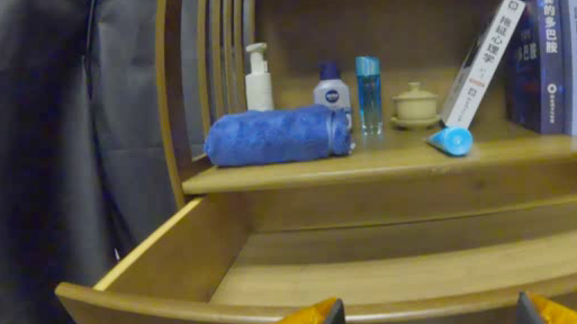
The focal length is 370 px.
Find the depth of the surface at (462,89).

Approx. 18.6 inches

Can you tell how much farther the camera is from the small lidded pot at (415,105) than from the pulled-out drawer at (426,260)?

Approx. 7.5 inches

checking depth order, the rolled blue towel at (277,135) or the wooden worktop at (495,151) nearer the camera?

The wooden worktop

